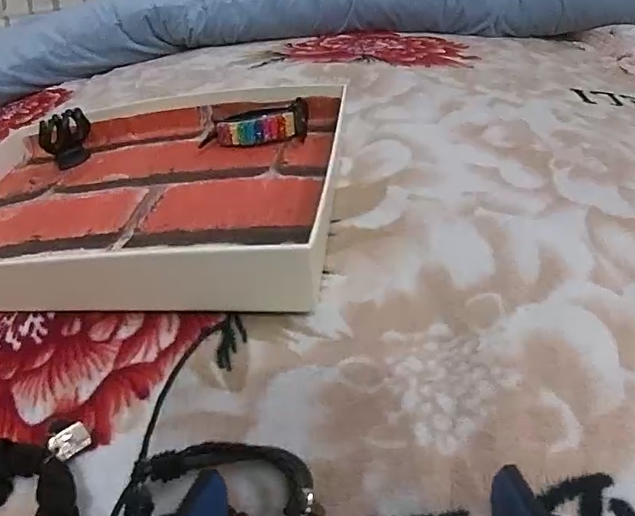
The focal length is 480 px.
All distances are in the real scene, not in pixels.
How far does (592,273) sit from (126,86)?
0.61 metres

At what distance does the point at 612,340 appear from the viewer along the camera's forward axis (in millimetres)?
169

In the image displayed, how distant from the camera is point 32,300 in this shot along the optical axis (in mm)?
218

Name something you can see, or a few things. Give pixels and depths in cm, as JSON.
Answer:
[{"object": "tray", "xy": [93, 295], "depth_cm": 21.1}]

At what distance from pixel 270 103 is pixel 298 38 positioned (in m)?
0.41

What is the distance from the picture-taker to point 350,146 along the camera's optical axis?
1.104 ft

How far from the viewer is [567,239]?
22.6cm

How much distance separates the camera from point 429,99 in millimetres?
392

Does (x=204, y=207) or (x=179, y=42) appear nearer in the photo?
(x=204, y=207)

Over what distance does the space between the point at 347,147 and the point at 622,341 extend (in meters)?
0.23

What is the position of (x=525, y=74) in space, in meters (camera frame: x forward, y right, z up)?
(0.508, 0.242, 0.232)

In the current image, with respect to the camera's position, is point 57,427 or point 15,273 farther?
point 15,273

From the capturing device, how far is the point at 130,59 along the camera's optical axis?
731 millimetres

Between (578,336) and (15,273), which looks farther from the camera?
(15,273)

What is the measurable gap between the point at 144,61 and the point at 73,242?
0.60 m

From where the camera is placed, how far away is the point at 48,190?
34.3cm

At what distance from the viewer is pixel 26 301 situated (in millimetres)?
218

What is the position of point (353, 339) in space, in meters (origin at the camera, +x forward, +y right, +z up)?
(0.191, 0.015, -0.033)
